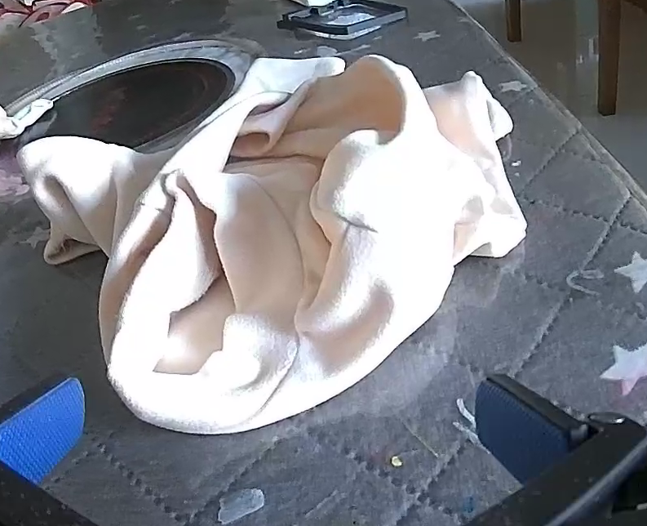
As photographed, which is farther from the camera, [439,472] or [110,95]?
[110,95]

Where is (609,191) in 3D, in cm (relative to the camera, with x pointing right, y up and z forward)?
(14.9, 3.5, 29.0)

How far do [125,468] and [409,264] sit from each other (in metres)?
0.128

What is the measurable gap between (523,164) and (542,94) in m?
0.097

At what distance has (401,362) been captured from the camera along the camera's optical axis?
229 millimetres

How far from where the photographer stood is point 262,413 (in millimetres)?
211

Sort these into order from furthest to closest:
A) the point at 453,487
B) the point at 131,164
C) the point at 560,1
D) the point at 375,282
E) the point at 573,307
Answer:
1. the point at 560,1
2. the point at 131,164
3. the point at 573,307
4. the point at 375,282
5. the point at 453,487

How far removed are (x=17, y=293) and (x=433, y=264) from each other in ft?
0.743

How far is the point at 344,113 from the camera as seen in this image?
326mm

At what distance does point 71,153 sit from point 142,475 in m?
0.167

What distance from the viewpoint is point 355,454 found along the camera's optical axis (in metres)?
0.201

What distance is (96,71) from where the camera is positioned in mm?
624

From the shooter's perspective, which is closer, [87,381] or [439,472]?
[439,472]

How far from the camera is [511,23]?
2.238 metres

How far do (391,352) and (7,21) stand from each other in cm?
356.7

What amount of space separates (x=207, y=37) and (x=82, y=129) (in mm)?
210

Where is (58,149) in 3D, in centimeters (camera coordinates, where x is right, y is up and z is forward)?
(-13.4, 5.7, 28.3)

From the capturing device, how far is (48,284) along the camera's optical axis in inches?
12.11

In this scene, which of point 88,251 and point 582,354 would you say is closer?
point 582,354

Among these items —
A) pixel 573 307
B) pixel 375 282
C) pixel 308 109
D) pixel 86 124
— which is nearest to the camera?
pixel 375 282

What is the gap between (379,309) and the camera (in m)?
0.214

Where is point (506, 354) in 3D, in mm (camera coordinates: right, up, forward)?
(70, -35, 223)

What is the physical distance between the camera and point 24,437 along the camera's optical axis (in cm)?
9.8
